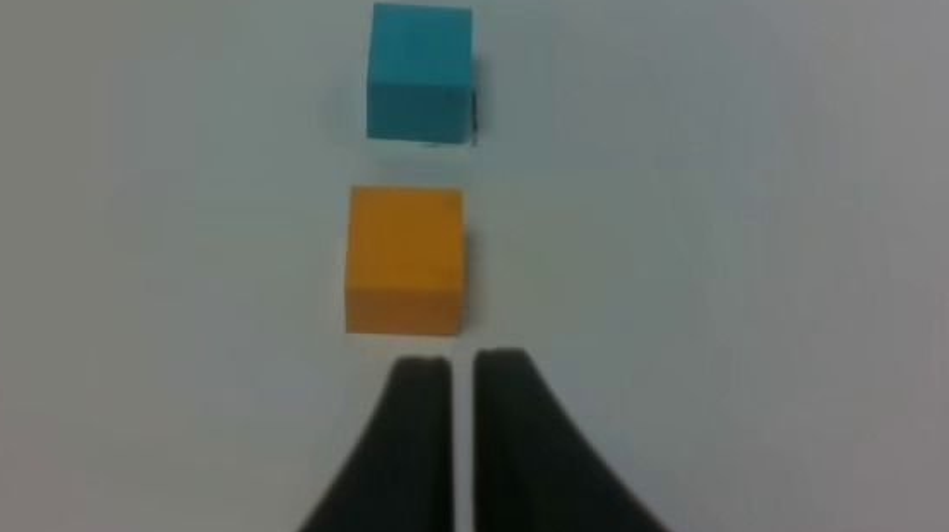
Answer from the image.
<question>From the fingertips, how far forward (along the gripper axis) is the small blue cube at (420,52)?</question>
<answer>0.294 m</answer>
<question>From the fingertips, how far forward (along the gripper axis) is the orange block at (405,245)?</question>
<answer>0.219 m</answer>
